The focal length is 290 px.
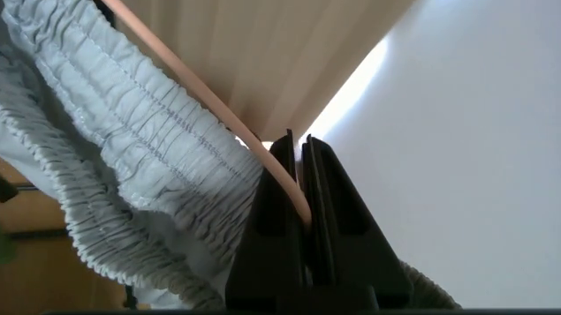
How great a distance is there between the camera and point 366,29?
32.46 inches

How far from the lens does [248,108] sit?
1.125 m

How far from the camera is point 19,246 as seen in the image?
0.840 metres

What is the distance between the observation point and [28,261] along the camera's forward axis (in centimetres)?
83.6

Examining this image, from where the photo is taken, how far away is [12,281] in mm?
805

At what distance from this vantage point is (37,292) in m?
0.820

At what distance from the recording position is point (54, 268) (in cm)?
85.3

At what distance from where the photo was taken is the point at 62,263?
2.838ft

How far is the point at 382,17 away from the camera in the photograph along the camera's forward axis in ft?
2.575
